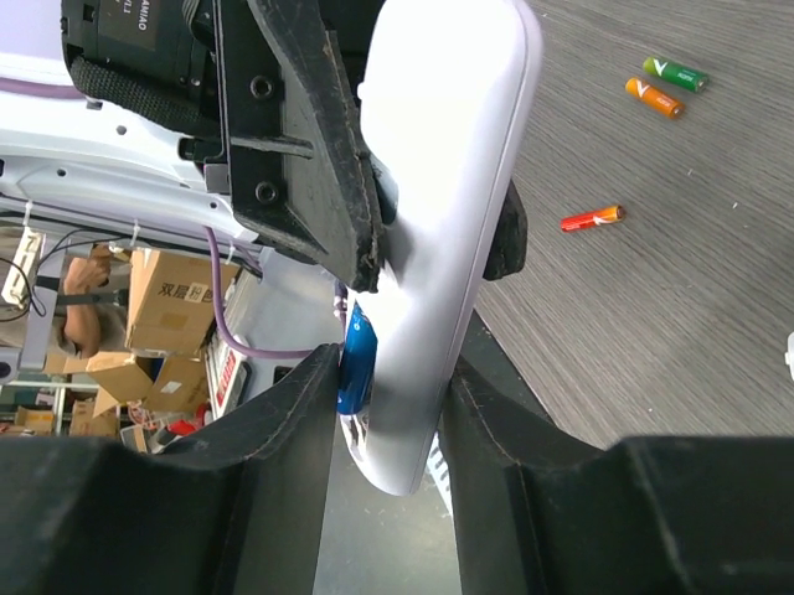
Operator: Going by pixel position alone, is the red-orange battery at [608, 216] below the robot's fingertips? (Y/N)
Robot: N.
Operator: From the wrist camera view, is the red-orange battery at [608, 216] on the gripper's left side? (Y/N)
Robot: N
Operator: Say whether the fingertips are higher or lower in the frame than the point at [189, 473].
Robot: In the frame, the fingertips appear higher than the point at [189, 473].
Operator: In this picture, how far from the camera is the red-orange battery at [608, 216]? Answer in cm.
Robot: The distance from the camera to the red-orange battery at [608, 216] is 31 centimetres.
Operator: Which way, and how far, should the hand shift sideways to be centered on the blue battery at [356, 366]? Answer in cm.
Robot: Laterally, the blue battery at [356, 366] lies away from the gripper tips by 1 centimetre to the left.
